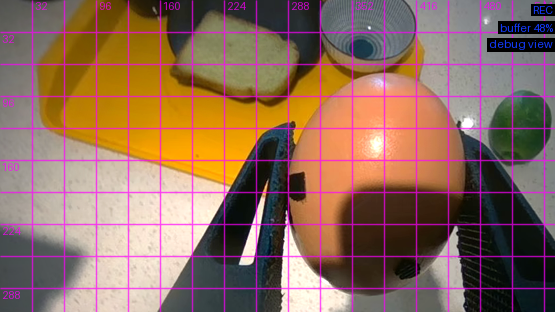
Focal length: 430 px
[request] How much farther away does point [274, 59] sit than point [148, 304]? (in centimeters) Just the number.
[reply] 7.4
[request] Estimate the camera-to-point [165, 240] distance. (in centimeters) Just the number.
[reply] 46.3
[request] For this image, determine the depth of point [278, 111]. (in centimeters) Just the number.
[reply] 51.9
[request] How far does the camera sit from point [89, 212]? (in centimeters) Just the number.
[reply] 48.1
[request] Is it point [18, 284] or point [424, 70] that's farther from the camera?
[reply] point [424, 70]
